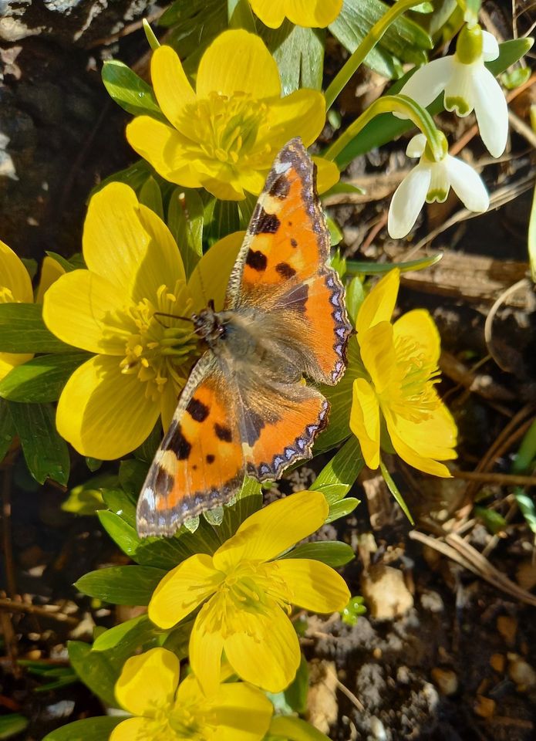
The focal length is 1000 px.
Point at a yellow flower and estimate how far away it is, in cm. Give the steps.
Position in the image: (129, 324)
Endpoints: (103, 458), (147, 208)
Apparent size = √((147 - 103)² + (458 - 208)²) = 254 px
True size ≈ 3.0 cm
Distance from the camera = focal length × true size / apparent size = 1000 × 3.0 / 254 = 11.8 cm
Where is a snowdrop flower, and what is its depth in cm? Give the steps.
Position in the image: (466, 86)
Endpoints: (448, 56), (503, 150)
Apparent size = √((503 - 448)² + (150 - 56)²) = 109 px
True size ≈ 1.3 cm
Distance from the camera = focal length × true size / apparent size = 1000 × 1.3 / 109 = 11.9 cm
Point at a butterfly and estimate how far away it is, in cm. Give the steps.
Position in the image: (257, 357)
Endpoints: (170, 533), (312, 163)
Apparent size = √((312 - 170)² + (533 - 163)²) = 396 px
True size ≈ 4.6 cm
Distance from the camera = focal length × true size / apparent size = 1000 × 4.6 / 396 = 11.6 cm
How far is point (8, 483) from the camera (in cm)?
15.4
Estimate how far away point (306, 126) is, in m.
0.127
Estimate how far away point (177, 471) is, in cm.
10.6
